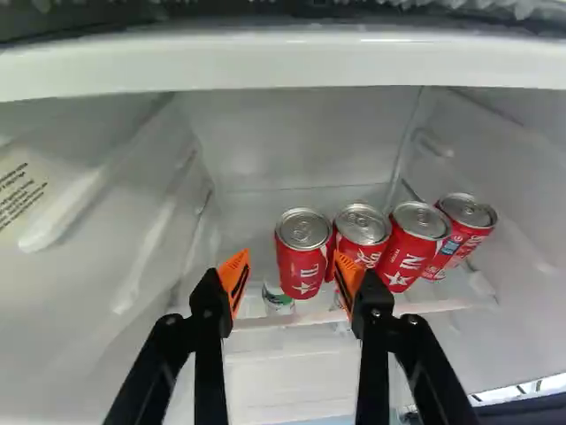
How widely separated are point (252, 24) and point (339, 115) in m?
0.305

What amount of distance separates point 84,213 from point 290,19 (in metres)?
0.172

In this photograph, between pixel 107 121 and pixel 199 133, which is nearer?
pixel 107 121

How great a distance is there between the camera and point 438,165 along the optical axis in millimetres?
325

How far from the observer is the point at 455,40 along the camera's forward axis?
0.072 metres

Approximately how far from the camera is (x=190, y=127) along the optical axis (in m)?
0.329

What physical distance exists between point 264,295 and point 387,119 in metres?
0.348

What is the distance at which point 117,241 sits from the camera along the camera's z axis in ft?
0.572

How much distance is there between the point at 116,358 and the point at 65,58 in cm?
20.0

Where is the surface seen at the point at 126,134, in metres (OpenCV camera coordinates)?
(-0.150, -0.079, 0.190)

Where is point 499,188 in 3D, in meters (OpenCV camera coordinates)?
(0.238, -0.037, 0.237)

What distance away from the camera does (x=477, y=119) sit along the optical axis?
25.7 cm

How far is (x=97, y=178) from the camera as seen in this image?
0.502 feet

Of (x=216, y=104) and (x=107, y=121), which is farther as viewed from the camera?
(x=216, y=104)

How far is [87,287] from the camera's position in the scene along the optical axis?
144 millimetres

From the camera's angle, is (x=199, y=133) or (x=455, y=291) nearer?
(x=455, y=291)

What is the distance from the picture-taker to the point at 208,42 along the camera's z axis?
6.8 cm
